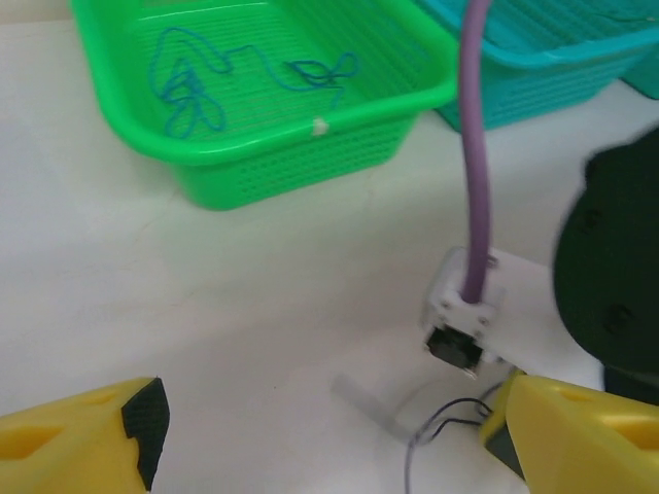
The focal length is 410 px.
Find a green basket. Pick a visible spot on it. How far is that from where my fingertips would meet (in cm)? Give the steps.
Where the fingertips would meet: at (336, 397), depth ≈ 9.4 cm
Green basket: at (309, 165), depth ≈ 30.5 cm
Forward = object depth - fingertip depth = 30.5 - 9.4 = 21.1 cm
Right of the fingertips ≈ -1.7 cm
Down from the fingertips ≈ -9.6 cm
Distance = √(forward² + right² + down²) = √(21.1² + (-1.7)² + (-9.6)²) = 23.2 cm
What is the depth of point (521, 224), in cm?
34.6
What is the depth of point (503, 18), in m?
0.54
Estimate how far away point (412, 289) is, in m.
0.30
